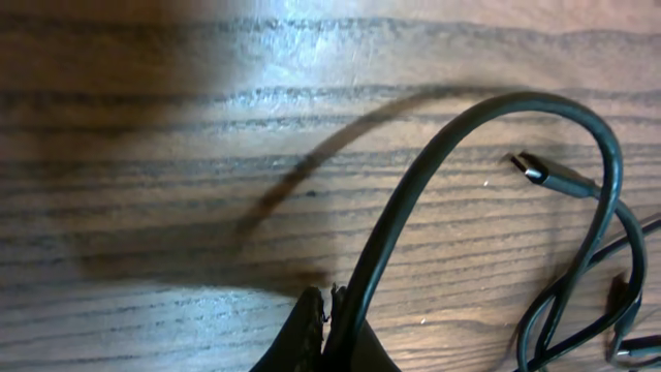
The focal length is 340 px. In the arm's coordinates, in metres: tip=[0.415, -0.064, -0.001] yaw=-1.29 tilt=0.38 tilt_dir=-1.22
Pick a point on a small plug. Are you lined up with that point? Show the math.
Small plug: pixel (533, 168)
Where the gripper would land: (318, 288)
Offset right in the image ≈ 0.076 m
Offset up in the image ≈ 0.030 m
Image right, in the arm's axes = (cos(yaw), sin(yaw)) = (cos(-1.29), sin(-1.29)) = (0.277, -0.961)
Image up, in the arm's axes = (-sin(yaw), cos(yaw)) = (0.961, 0.277)
Move = offset right * image right + offset up * image up = 0.076 * (0.277, -0.961) + 0.030 * (0.961, 0.277) = (0.050, -0.065) m
Target = tip + move = (0.415, -0.064) + (0.050, -0.065) = (0.465, -0.129) m
Distance to move = sqrt(0.050^2 + (-0.065)^2) = 0.082 m
Lined up (within 0.02 m)? 0.082 >= 0.02, so no
